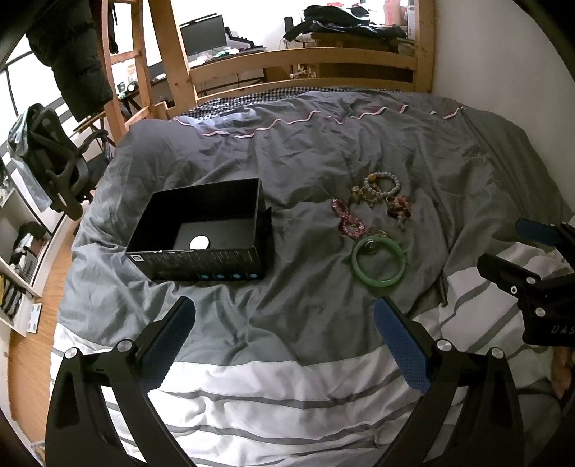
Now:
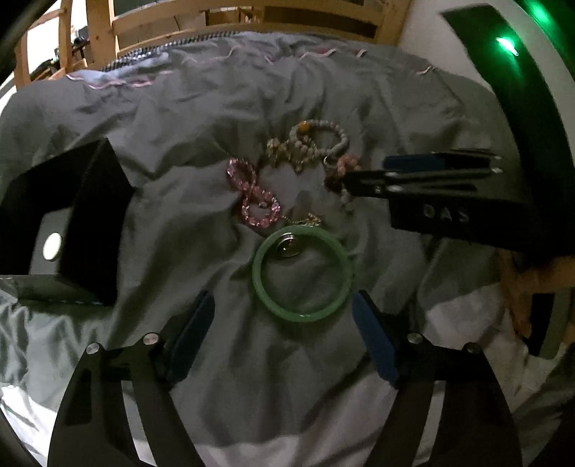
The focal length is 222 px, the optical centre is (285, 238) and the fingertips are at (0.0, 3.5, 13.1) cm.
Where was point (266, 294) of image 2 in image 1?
[361, 270]
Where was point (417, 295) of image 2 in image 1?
[443, 270]
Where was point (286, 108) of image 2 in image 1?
[360, 164]
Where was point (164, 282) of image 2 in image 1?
[303, 263]
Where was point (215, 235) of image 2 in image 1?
[331, 240]
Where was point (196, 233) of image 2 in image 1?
[323, 238]
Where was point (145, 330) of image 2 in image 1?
[293, 289]
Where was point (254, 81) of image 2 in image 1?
[337, 144]
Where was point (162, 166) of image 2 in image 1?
[291, 201]
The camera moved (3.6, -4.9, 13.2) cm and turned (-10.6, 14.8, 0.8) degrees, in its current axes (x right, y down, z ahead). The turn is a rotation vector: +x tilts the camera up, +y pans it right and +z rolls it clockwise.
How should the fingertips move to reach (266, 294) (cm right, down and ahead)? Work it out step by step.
Match in image 1: (361, 270)
Lens distortion: small
Without the rotation = (361, 270) rotated by (10.6, -14.8, -0.8) degrees = (301, 227)
Shift in y = 227 - 294 = -67 px
Pixels from centre = 227 - 238 = -11 px
Depth = (focal length * move down - pixels from centre * move ahead) / shift = (222 * (-4.9) - (-11) * 13.2) / (-67) = (-1087.8 - (-145.2)) / (-67) = -942.6 / (-67) = 14.1 cm
Right of the camera = (x - centre x) * depth / focal length = (266 - 285) * 14.1 / 222 = -1.2 cm
Down from the camera = (y - centre y) * depth / focal length = (294 - 238) * 14.1 / 222 = 3.6 cm
Offset = (right, down, depth) - fingertips = (-1.2, 3.6, 14.1) - (0.0, 3.5, 13.1) = (-1.2, 0.1, 1.0) cm
If I closed now, would that point be between the fingertips? maybe
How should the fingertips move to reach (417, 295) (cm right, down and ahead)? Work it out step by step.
Match in image 1: (443, 270)
Lens distortion: large, but it has little effect on this depth
Without the rotation = (443, 270) rotated by (10.6, -14.8, -0.8) degrees = (368, 226)
Shift in y = 226 - 295 = -69 px
Pixels from centre = 226 - 238 = -12 px
Depth = (focal length * move down - pixels from centre * move ahead) / shift = (222 * (-4.9) - (-12) * 13.2) / (-69) = (-1087.8 - (-158.4)) / (-69) = -929.4 / (-69) = 13.5 cm
Right of the camera: about 9.4 cm
Down from the camera: about 4.1 cm
Offset = (right, down, depth) - fingertips = (9.4, 4.1, 13.5) - (0.0, 3.5, 13.1) = (9.4, 0.6, 0.4) cm
If I closed now, would that point be between the fingertips? no
